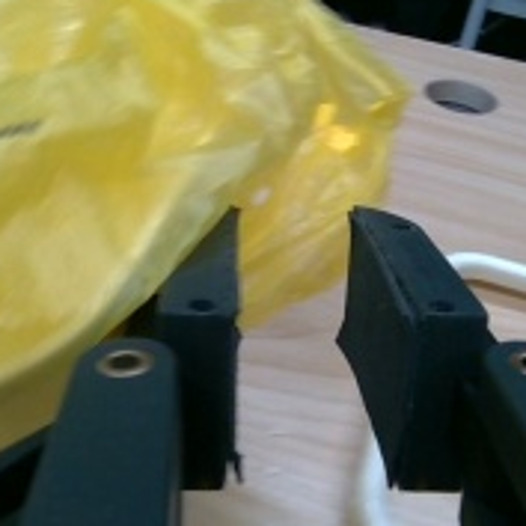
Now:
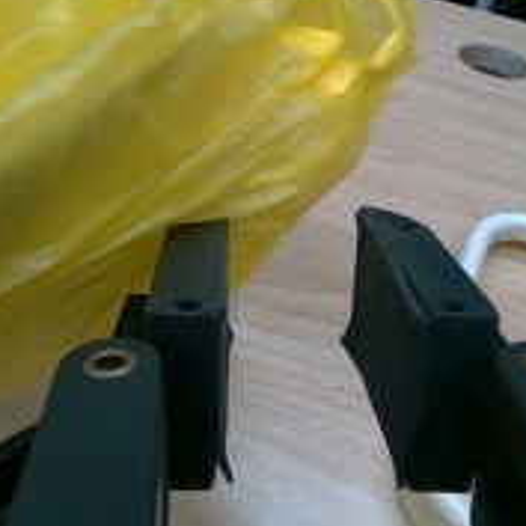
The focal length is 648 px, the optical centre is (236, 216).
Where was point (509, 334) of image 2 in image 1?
hidden
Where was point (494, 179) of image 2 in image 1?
[454, 217]
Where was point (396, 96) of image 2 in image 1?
hidden
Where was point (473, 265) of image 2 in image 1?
hidden
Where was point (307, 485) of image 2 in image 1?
out of view
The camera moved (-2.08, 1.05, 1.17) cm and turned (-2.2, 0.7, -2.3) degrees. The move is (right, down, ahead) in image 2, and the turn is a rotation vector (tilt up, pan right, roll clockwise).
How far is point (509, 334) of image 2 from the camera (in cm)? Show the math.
Match in image 1: hidden, so can't triangulate
Depth by eye ≈ 24.5 cm
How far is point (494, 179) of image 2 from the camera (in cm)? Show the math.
Match in image 1: (454, 217)
Lens distortion: small
With the camera's turn undone = (454, 217) rotated by (2.2, -0.7, 2.3) degrees = (446, 201)
Shift in x = 446 - 494 = -48 px
Pixels from centre = 446 - 236 = 210 px
Depth = (focal length × move right - pixels from centre × move ahead) / shift = (648 × (-2.08) - 210 × 1.17) / (-48) = (-1347.84 - 245.7) / (-48) = -1593.54 / (-48) = 33.2 cm
